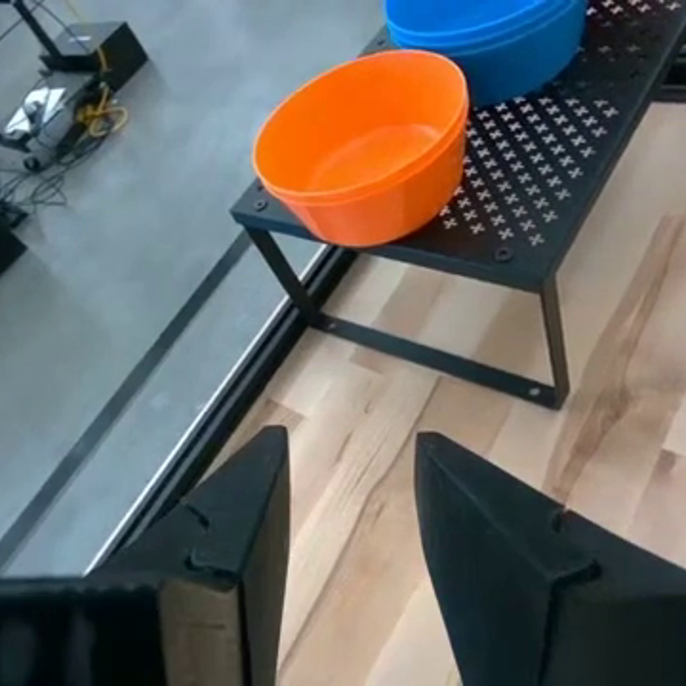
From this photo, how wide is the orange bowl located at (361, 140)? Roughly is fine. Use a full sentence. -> The orange bowl located at (361, 140) is roughly 116 mm across.
